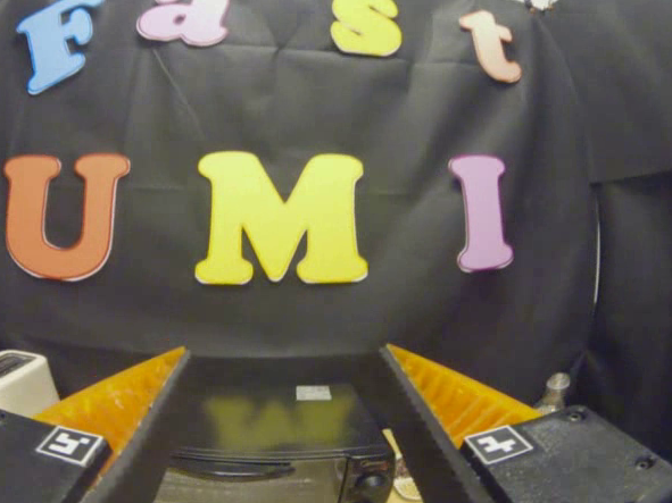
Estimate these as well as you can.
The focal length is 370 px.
Q: Roughly how far is the horizontal handle at (233, 468) from pixel (242, 351) in the actual scene? Use a full sentence.
A: The real-world distance between the horizontal handle at (233, 468) and pixel (242, 351) is approximately 39.0 cm.
Q: Please tell me the depth of the horizontal handle at (233, 468) as seen from the camera. Use a full sentence.
A: The horizontal handle at (233, 468) lies at roughly 31.3 cm from the camera.
Q: Judging from the image, how far is pixel (175, 117) from pixel (448, 59)? Use a full sentence.
A: Measured in 3D, the distance from pixel (175, 117) to pixel (448, 59) is 70.3 cm.
Q: Does pixel (310, 433) appear deeper in the image than pixel (448, 59)?
A: no
Q: Estimate the distance between the camera and pixel (242, 351). Use a full sentence.
A: The range from the camera to pixel (242, 351) is 69.3 cm.
Q: Can you tell if pixel (434, 132) is closer to the camera than pixel (175, 117)?
A: no
Q: Length of the straight line joining pixel (310, 433) and pixel (434, 132)? Use a full sentence.
A: In the real scene, pixel (310, 433) and pixel (434, 132) are separated by 73.6 cm, point to point.
Q: How much distance separates the camera from pixel (506, 320)? Use a full sentence.
A: Measured from the camera, pixel (506, 320) is 81.4 cm away.
